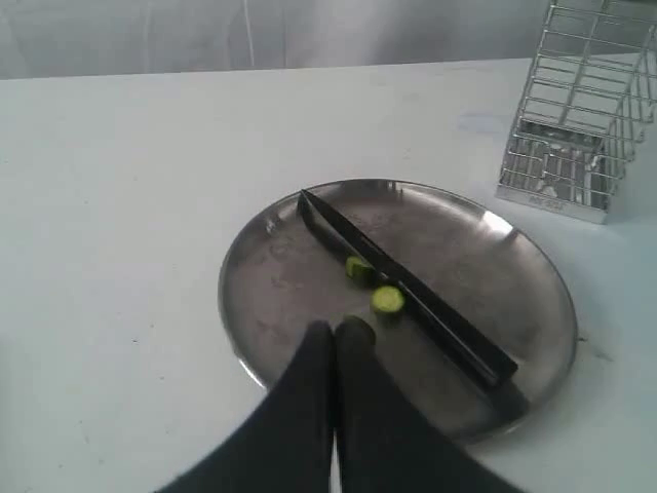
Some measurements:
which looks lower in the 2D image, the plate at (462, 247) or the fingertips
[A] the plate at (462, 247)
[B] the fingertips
B
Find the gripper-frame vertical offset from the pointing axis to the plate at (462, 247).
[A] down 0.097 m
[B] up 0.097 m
A
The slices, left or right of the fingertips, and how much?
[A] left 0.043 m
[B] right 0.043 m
B
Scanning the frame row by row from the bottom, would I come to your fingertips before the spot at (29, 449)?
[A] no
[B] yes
A
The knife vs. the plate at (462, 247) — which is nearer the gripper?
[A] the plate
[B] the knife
B
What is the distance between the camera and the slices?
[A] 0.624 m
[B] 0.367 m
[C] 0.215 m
B
